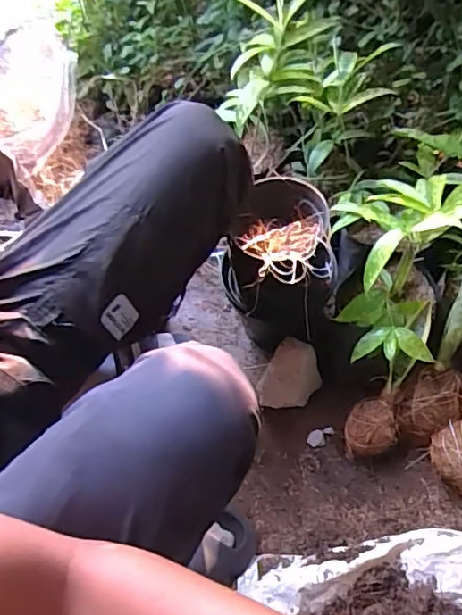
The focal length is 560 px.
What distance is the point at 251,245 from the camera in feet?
2.400

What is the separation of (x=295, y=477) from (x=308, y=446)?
0.053 metres

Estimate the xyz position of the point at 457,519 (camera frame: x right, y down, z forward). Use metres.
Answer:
(0.324, 0.305, 0.738)

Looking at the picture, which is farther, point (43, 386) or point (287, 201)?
point (287, 201)

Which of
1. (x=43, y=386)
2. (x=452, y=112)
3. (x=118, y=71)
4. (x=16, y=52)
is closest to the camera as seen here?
(x=43, y=386)

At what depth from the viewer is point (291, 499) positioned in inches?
31.01

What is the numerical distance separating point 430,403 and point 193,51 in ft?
2.598

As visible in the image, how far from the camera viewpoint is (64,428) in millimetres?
411

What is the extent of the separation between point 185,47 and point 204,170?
23.68 inches

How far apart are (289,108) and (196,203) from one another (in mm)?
523

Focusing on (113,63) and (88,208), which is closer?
(88,208)

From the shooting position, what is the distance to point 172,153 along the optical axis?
25.65 inches

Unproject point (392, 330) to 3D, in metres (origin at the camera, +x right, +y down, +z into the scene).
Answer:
(0.226, 0.035, 0.756)

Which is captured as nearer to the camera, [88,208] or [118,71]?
[88,208]

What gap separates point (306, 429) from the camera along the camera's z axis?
845 millimetres

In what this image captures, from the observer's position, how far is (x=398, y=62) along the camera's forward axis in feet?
3.062

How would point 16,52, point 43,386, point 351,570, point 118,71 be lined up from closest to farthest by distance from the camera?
point 43,386, point 351,570, point 118,71, point 16,52

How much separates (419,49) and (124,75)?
23.36 inches

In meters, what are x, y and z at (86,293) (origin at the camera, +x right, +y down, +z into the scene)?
(-0.150, -0.011, 0.617)

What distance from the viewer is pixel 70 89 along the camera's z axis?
4.000ft

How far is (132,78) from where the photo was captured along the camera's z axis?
3.993 ft

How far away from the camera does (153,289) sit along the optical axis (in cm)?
68.8

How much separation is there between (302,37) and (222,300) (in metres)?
0.433
